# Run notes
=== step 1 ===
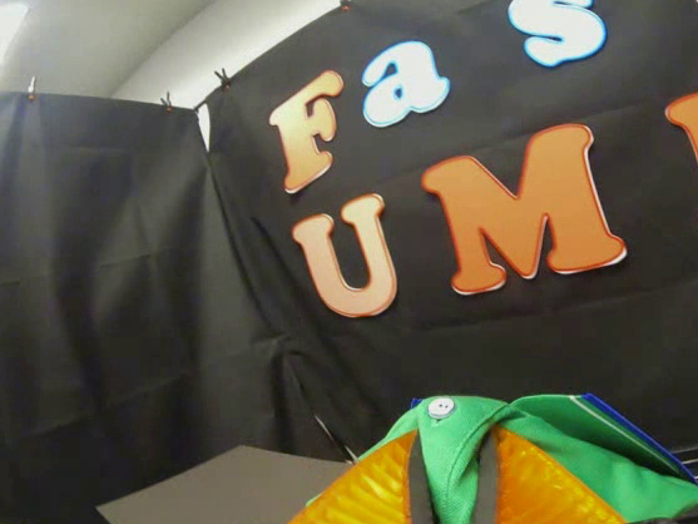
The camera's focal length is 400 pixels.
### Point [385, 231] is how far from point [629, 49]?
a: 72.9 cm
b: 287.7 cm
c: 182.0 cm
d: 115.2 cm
a

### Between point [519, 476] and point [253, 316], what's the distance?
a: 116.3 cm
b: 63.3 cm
a

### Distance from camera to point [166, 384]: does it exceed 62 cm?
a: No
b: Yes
b

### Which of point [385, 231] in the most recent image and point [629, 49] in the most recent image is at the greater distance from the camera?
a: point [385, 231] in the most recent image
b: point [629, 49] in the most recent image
a

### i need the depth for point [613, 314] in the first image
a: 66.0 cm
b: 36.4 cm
a

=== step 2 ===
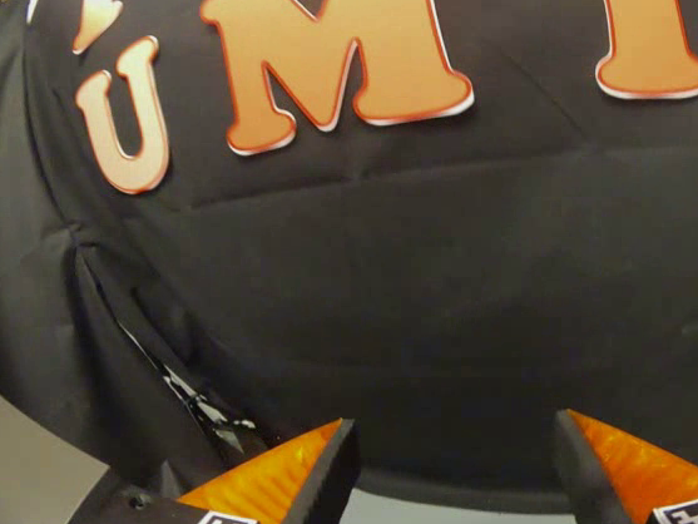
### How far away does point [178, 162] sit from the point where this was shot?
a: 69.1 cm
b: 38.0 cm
a

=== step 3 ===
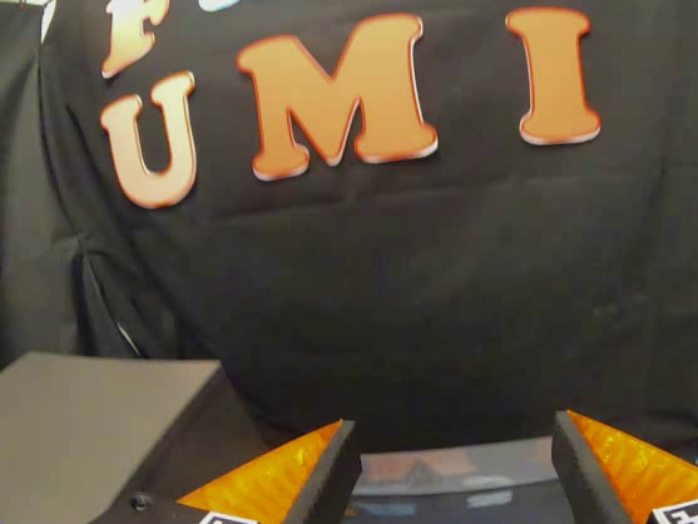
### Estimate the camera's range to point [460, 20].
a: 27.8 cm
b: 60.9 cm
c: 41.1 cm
b

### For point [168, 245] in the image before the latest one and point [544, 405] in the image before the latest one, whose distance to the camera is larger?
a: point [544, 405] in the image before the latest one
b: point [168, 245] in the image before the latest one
b

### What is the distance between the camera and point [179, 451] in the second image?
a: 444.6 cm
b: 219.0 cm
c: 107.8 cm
c

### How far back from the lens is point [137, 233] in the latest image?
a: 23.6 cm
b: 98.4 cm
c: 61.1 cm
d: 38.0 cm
b

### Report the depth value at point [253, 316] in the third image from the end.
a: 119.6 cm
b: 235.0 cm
a

